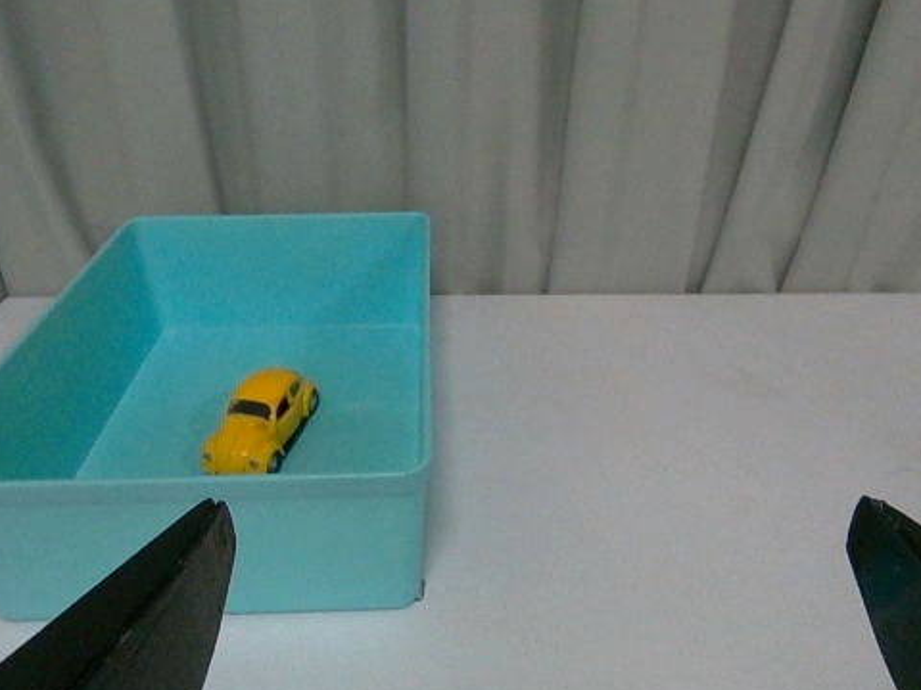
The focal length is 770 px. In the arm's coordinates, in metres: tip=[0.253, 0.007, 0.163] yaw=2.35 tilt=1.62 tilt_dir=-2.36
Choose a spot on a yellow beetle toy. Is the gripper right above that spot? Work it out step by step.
Yellow beetle toy: at (263, 420)
Where the gripper would land: below the image
Gap right in the image: about -0.123 m
Gap up in the image: about 0.308 m
Image right, in the arm's axes = (cos(yaw), sin(yaw)) = (cos(2.35), sin(2.35)) = (-0.703, 0.711)
Image up, in the arm's axes = (-sin(yaw), cos(yaw)) = (-0.711, -0.703)
Move = gap right * image right + gap up * image up = -0.123 * (-0.703, 0.711) + 0.308 * (-0.711, -0.703) = (-0.133, -0.304) m
Target = tip + move = (0.253, 0.007) + (-0.133, -0.304) = (0.120, -0.297) m
Length of the move = sqrt((-0.133)^2 + (-0.304)^2) = 0.332 m
Lined up (within 0.02 m)? 0.332 >= 0.02, so no
